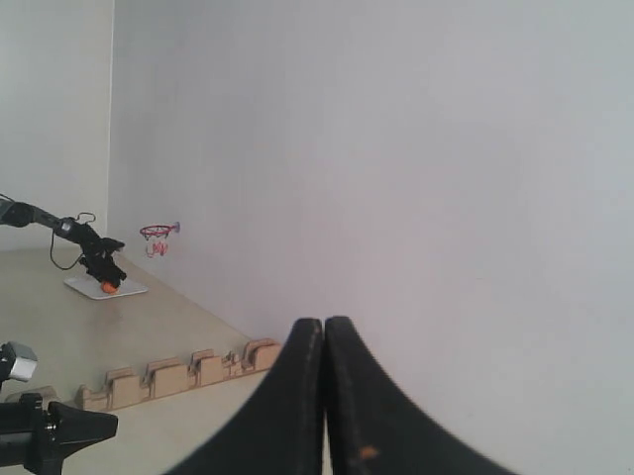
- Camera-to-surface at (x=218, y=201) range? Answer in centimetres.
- 142 cm.
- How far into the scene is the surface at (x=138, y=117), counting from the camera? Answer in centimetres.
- 179 cm.
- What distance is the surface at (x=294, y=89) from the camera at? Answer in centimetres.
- 114 cm.
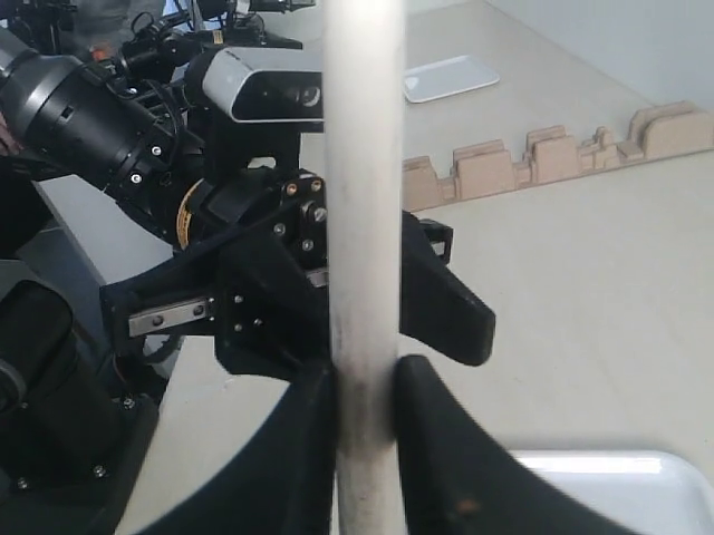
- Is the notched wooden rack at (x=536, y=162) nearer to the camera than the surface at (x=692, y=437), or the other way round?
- The surface at (x=692, y=437).
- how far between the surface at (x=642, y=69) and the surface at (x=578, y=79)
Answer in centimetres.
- 15 cm.
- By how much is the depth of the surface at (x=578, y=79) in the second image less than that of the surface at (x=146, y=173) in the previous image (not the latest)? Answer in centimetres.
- 72 cm.
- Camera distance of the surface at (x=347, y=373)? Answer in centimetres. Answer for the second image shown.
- 10 cm.
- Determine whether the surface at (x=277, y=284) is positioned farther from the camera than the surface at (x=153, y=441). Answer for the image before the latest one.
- Yes.
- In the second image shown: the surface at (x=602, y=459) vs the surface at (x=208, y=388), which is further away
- The surface at (x=208, y=388).
